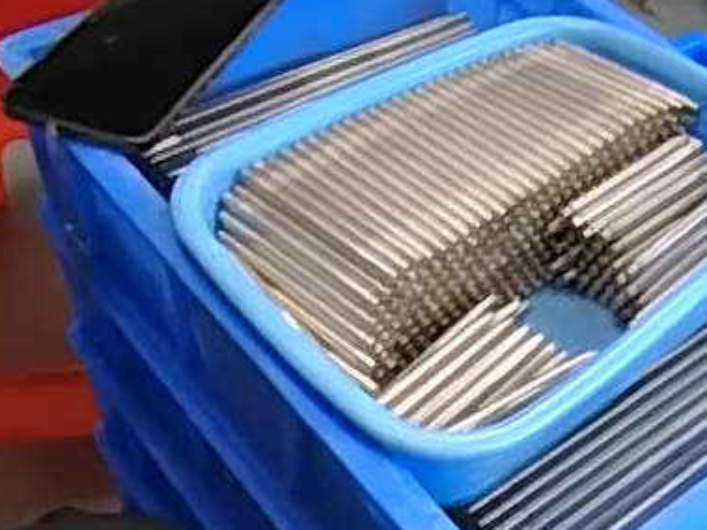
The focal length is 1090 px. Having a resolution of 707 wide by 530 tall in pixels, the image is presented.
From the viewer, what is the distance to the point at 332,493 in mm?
513

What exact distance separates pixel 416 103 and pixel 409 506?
0.776ft

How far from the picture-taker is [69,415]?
877mm

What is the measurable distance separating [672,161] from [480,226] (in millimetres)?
122

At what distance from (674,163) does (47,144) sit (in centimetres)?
30.4

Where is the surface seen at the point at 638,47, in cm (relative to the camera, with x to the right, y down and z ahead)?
(15.8, -12.0, 58.7)

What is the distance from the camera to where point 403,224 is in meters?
0.485

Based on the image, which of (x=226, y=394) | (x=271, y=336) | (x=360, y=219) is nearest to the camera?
(x=271, y=336)

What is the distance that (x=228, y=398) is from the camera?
53.6cm

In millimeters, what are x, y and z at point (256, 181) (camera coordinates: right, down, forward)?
(-42, -37, 496)

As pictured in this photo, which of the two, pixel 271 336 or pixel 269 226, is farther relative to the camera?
pixel 269 226

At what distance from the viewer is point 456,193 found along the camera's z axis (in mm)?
505

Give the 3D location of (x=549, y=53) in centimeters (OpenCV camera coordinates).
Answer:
(10.7, -11.6, 58.7)

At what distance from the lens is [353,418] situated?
0.400m

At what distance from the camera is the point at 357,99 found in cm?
55.0

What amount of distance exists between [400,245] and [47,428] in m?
0.501

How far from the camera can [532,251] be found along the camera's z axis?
0.531m

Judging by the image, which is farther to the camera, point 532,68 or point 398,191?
point 532,68

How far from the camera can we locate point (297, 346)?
16.71 inches

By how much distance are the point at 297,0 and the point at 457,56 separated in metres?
0.119

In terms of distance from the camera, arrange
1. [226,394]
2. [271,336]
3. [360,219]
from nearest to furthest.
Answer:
[271,336]
[360,219]
[226,394]

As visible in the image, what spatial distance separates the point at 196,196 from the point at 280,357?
9.6cm
